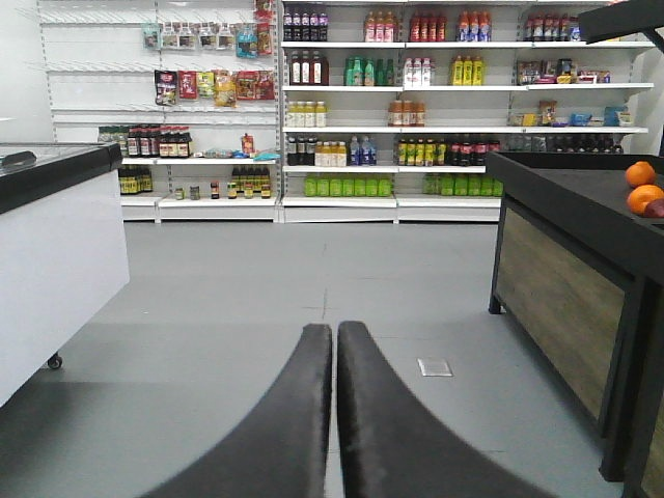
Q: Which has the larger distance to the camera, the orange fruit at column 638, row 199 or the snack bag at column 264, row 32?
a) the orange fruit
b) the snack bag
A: b
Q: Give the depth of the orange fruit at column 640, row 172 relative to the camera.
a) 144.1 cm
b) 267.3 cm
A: a
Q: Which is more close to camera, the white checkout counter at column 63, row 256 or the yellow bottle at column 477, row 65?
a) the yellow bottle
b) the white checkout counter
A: b
